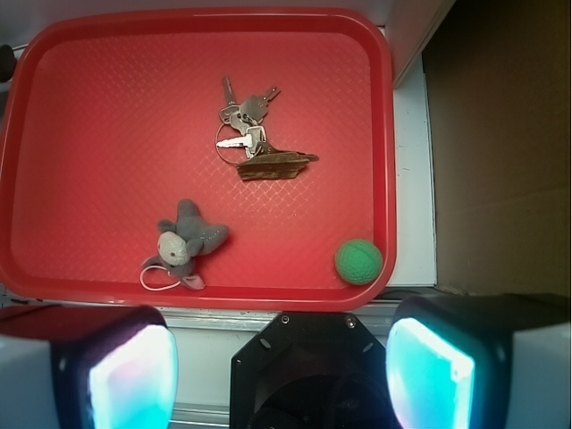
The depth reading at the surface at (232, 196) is 30 centimeters.
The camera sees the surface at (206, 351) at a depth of 28 centimeters.
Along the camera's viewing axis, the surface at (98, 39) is 31 centimeters out.
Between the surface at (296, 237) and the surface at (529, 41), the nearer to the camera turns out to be the surface at (529, 41).
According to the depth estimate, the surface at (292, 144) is 30 centimeters from the camera.
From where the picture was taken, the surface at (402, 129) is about 31 centimeters away.
